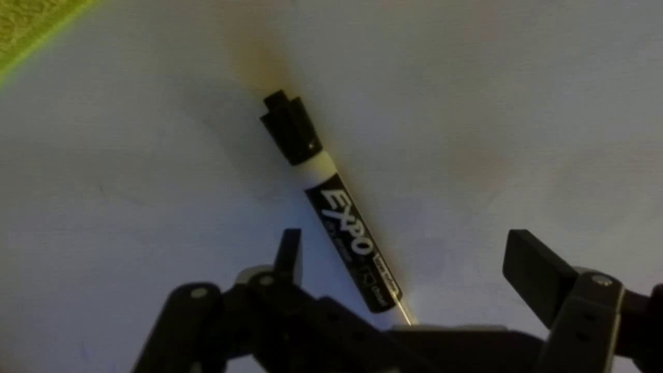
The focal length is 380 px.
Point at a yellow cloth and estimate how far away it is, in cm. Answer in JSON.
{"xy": [31, 17], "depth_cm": 14.7}
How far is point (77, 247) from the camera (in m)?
0.175
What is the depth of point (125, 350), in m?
0.189
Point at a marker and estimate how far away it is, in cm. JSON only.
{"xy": [286, 120], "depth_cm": 15.1}
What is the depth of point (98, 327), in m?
0.186
